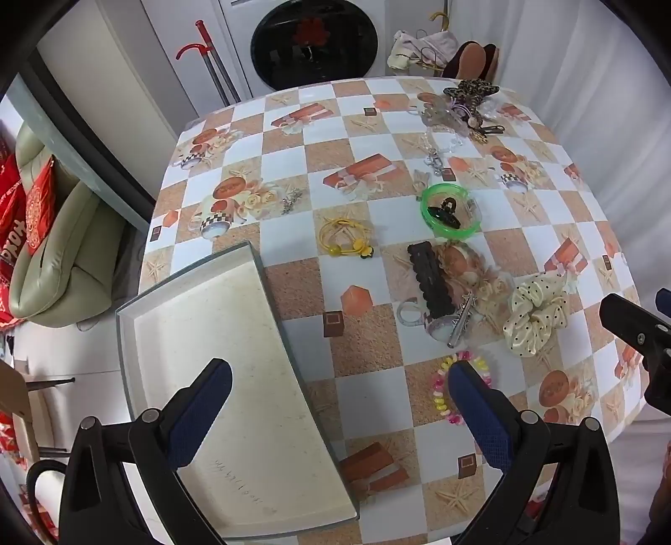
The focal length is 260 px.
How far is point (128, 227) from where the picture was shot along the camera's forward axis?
105.6cm

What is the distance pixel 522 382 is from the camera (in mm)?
212

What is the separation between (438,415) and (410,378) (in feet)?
0.158

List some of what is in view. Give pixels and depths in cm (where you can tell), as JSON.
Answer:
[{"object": "sofa", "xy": [55, 252]}, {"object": "pastel coil bracelet", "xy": [443, 394]}, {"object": "empty white tray", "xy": [218, 327], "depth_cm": 25.7}]

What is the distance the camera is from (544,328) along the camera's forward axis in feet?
0.671

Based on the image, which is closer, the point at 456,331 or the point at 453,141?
the point at 456,331

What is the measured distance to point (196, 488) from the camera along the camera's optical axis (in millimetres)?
191

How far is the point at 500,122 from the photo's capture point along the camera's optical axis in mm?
347

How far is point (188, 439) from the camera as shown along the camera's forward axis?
63 mm

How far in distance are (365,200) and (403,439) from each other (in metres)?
0.267

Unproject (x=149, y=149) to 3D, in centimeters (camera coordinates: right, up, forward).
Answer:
(-68.6, 49.7, 65.4)

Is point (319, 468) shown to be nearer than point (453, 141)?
Yes

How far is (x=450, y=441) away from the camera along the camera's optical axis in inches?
8.00

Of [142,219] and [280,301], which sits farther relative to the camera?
[142,219]

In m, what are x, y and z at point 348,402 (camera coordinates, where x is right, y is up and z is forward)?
(0.010, -0.109, 0.227)

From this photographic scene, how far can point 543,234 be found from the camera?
267 millimetres

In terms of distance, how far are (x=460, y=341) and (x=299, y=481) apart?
21.3cm

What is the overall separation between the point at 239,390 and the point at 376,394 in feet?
0.445
